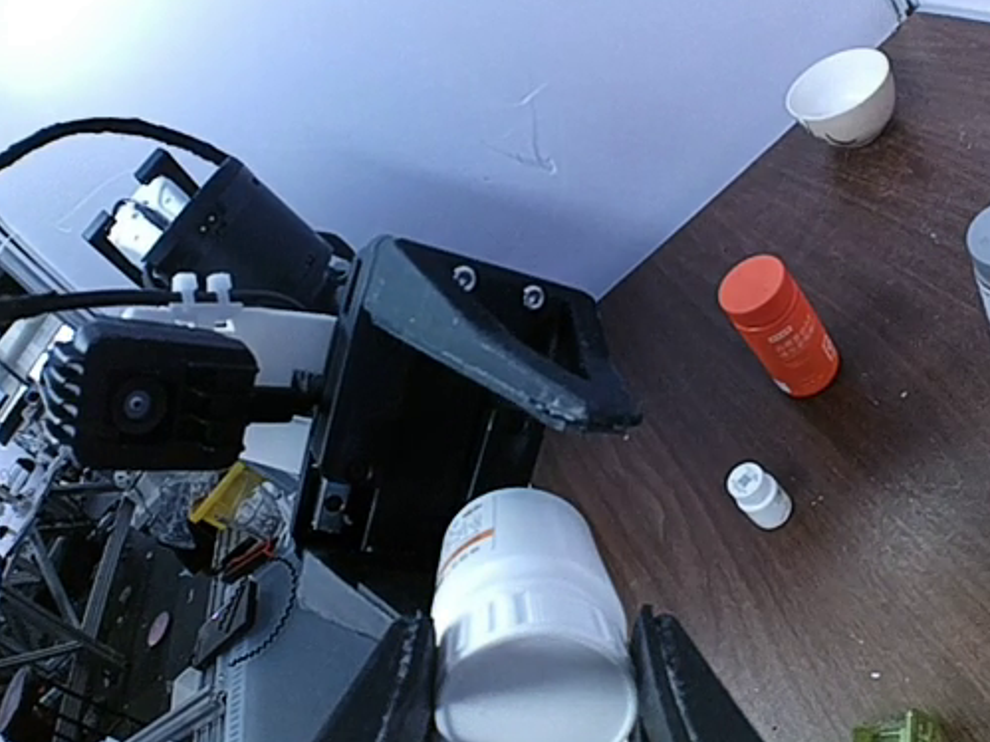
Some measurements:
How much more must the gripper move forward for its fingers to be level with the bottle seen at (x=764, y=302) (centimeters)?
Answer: 32.0 centimeters
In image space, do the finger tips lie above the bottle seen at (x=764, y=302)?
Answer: no
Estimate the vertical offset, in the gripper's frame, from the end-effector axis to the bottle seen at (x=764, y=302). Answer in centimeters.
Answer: 9.2 centimeters down
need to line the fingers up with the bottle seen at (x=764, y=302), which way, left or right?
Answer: right
